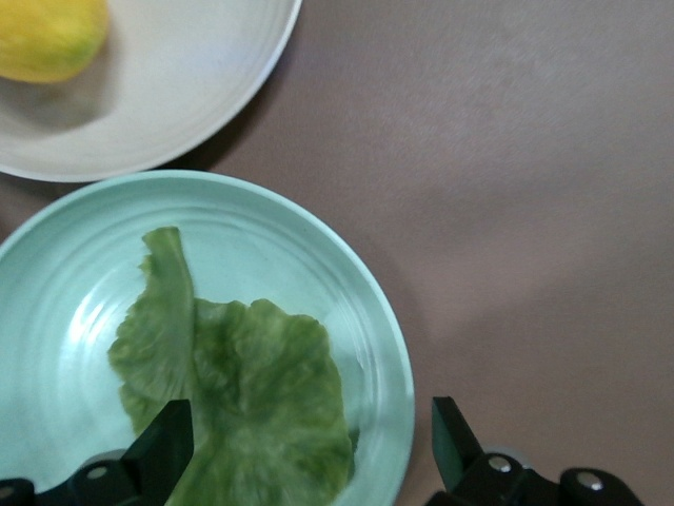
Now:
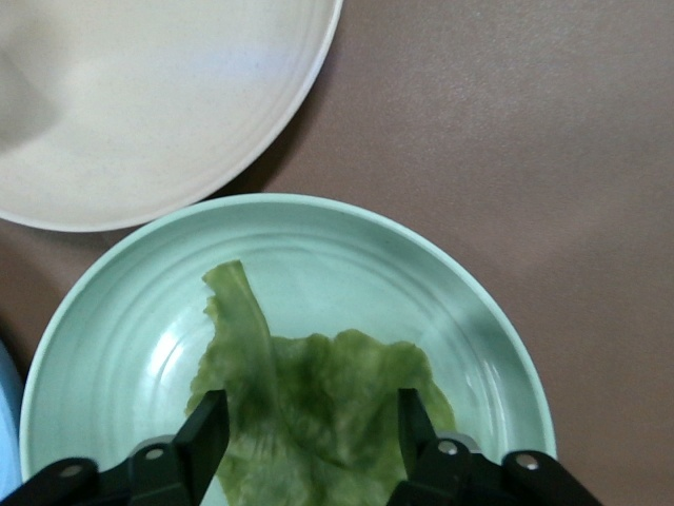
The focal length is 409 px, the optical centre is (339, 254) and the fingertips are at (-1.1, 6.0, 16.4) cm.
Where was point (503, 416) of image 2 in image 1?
[381, 391]
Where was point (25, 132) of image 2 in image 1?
out of view
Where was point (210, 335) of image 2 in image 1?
[141, 288]
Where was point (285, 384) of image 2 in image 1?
[202, 341]
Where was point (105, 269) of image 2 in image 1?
[53, 216]
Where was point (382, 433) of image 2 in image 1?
[280, 394]
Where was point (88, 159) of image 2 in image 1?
[52, 116]
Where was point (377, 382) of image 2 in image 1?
[279, 347]
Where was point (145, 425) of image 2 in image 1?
[70, 364]
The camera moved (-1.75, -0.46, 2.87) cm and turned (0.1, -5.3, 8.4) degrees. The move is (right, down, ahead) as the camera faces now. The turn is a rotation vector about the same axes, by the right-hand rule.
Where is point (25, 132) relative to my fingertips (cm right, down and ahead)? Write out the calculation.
In image 1: out of view, so can't triangulate
Depth by eye: about 16.9 cm
Right of the camera = (x - centre x) * depth / focal length = (25 - 339) * 16.9 / 409 = -13.0 cm
Down from the camera = (y - centre y) * depth / focal length = (132 - 254) * 16.9 / 409 = -5.0 cm
From the fingertips = (right, down, depth) - fingertips = (-13.0, -5.0, 16.9) - (-1.1, 6.0, 16.4) = (-11.9, -11.0, 0.5) cm
Between the fingers? no
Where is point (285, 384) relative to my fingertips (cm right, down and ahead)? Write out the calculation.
In image 1: (202, 341)
Lens distortion: small
With the camera's turn undone = (202, 341) rotated by (-0.1, 5.3, -8.4) degrees = (256, 355)
Shift in x = 256 - 285 = -29 px
Pixels from centre = 256 - 339 = -83 px
Depth = (focal length * move right - pixels from centre * move ahead) / shift = (409 * (-1.75) - (-83) * 2.87) / (-29) = (-715.75 - (-238.21)) / (-29) = -477.54 / (-29) = 16.5 cm
Right of the camera = (x - centre x) * depth / focal length = (285 - 339) * 16.5 / 409 = -2.2 cm
Down from the camera = (y - centre y) * depth / focal length = (384 - 254) * 16.5 / 409 = 5.2 cm
From the fingertips = (right, down, depth) - fingertips = (-2.2, 5.2, 16.5) - (-1.1, 6.0, 16.4) = (-1.1, -0.8, 0.1) cm
Between the fingers? yes
